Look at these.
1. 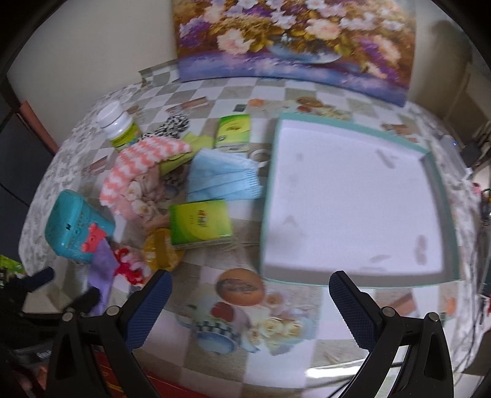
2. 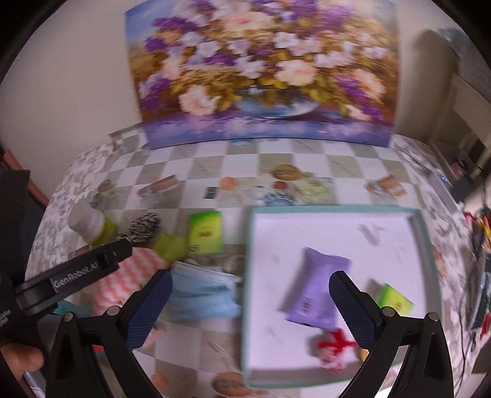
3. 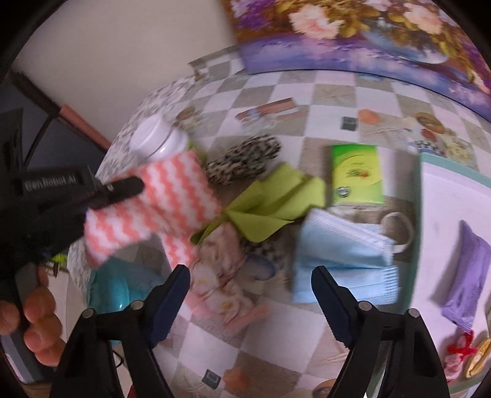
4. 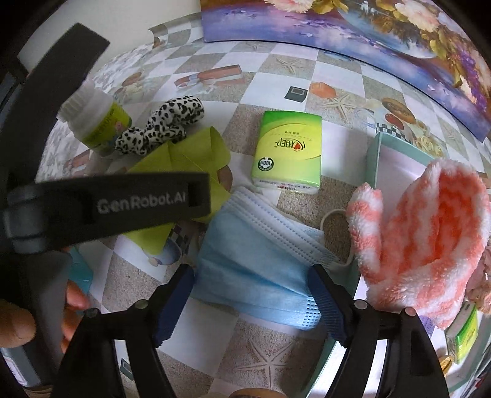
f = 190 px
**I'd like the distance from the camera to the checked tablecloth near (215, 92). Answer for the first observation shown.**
34.6 centimeters

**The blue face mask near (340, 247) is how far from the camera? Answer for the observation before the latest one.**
13.4 centimeters

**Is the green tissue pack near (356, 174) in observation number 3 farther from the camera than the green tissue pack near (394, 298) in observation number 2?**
No

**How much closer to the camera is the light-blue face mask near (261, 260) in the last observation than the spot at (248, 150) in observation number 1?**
14.9 centimeters

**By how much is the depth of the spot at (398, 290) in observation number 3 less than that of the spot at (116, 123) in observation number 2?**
32.7 centimeters

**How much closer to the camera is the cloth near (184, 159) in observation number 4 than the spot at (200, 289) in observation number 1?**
4.4 centimeters

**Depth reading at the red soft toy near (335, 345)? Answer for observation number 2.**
16.6 centimeters

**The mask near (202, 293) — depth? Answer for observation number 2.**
21.1 centimeters

